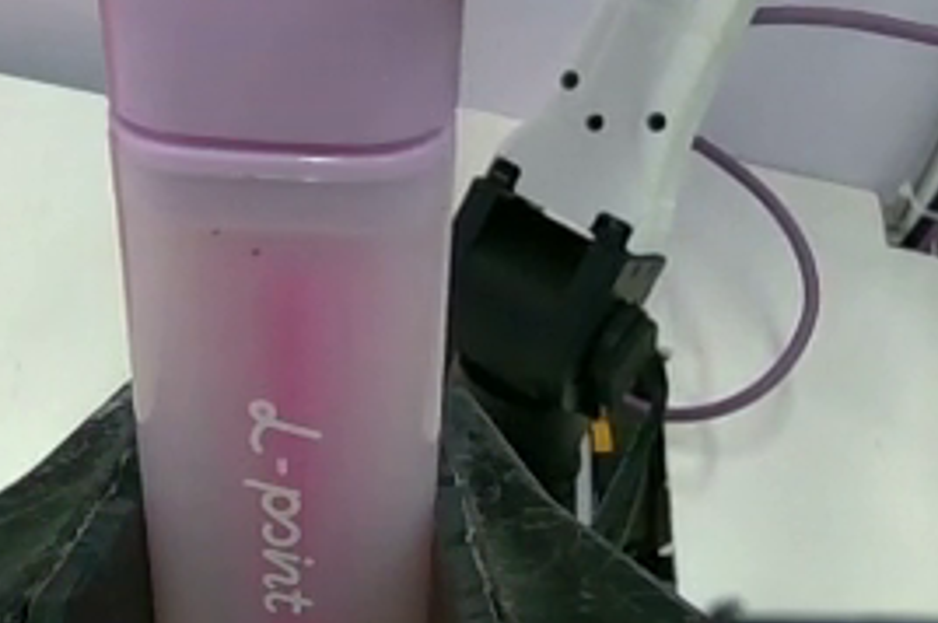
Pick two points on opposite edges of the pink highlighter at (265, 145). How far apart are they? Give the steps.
True size ≈ 2.2 cm
Edges: (113, 145), (453, 145)
Size in pixels = 453 − 113 = 340 px
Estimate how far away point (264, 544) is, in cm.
10.4
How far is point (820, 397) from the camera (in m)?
0.692
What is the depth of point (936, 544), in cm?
62.3
